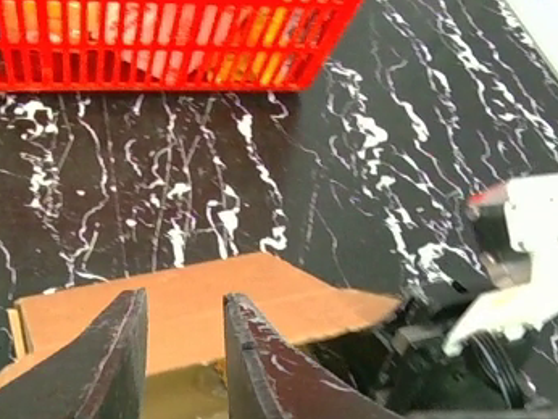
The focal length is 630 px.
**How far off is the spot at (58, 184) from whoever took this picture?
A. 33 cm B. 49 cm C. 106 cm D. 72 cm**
B. 49 cm

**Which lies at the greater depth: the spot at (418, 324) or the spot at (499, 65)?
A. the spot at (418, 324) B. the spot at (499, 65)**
B. the spot at (499, 65)

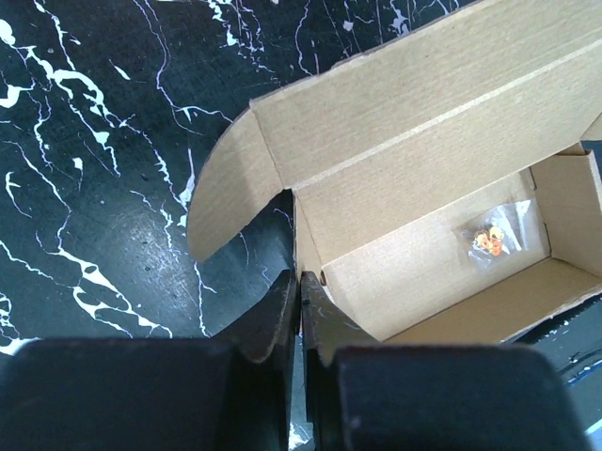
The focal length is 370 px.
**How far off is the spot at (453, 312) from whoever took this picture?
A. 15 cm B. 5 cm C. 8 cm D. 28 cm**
D. 28 cm

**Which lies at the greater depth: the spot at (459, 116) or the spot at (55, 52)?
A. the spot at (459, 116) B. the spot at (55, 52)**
B. the spot at (55, 52)

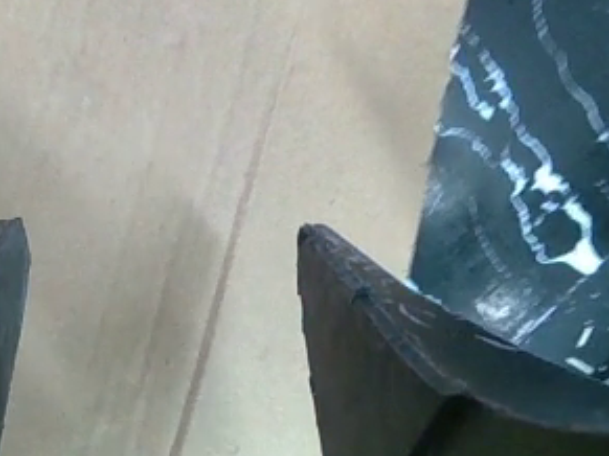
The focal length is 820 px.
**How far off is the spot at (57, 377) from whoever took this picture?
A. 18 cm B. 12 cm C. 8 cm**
A. 18 cm

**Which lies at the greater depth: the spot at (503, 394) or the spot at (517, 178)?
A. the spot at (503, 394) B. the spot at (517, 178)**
B. the spot at (517, 178)

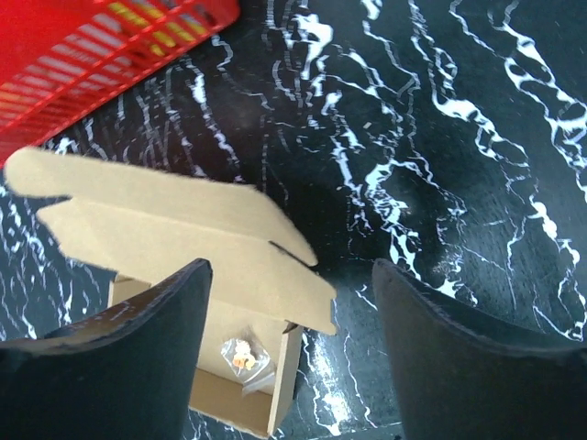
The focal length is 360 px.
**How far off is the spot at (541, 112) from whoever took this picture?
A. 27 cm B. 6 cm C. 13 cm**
A. 27 cm

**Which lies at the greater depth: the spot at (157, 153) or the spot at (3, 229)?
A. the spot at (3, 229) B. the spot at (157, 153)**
A. the spot at (3, 229)

